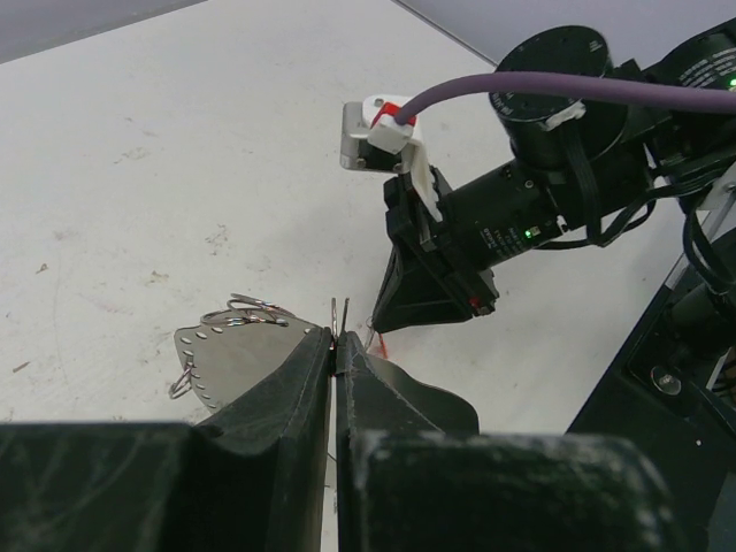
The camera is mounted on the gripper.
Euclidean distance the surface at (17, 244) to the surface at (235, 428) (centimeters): 46
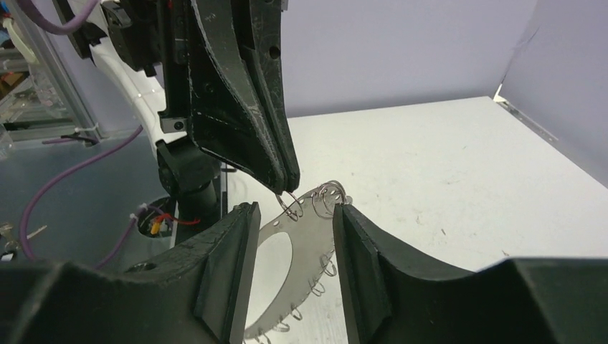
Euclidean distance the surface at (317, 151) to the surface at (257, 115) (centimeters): 51
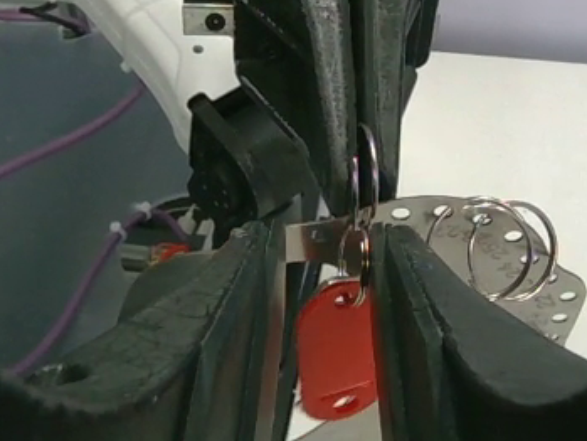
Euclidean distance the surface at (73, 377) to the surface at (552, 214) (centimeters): 53
